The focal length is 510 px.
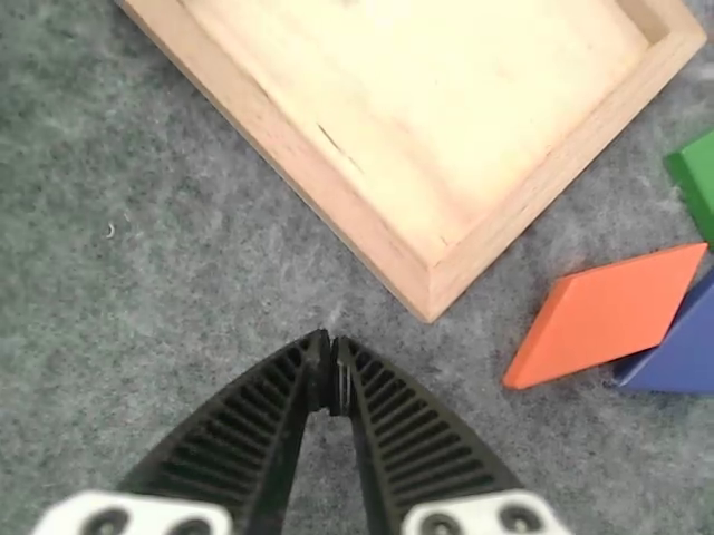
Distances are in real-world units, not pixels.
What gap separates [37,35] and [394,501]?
0.456 ft

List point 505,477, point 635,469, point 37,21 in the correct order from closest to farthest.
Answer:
point 505,477 < point 37,21 < point 635,469

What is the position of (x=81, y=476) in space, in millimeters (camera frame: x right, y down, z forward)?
(-67, 53, 126)

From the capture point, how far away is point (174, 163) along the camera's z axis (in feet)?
0.440

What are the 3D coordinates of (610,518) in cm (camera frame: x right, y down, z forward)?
(7.6, 7.5, 14.9)

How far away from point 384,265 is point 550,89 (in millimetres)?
75

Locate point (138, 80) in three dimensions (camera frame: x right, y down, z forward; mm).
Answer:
(-56, -48, 134)

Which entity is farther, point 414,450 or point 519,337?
point 519,337

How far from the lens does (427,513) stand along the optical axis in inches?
2.96

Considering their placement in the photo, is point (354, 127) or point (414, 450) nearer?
point (414, 450)

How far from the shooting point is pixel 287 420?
3.95 inches

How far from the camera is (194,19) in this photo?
5.12 inches

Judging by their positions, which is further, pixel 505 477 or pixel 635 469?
pixel 635 469

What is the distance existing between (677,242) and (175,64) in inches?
6.16

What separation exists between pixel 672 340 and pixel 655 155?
2.25 inches

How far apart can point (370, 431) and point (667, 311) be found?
10.4 cm

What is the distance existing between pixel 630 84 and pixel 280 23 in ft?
0.332

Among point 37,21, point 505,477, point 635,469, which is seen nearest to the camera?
point 505,477

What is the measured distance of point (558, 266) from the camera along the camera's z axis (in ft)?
0.492

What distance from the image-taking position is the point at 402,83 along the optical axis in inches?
5.66

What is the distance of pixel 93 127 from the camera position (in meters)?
0.131

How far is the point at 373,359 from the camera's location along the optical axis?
11.7 cm

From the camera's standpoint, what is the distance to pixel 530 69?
0.493 ft
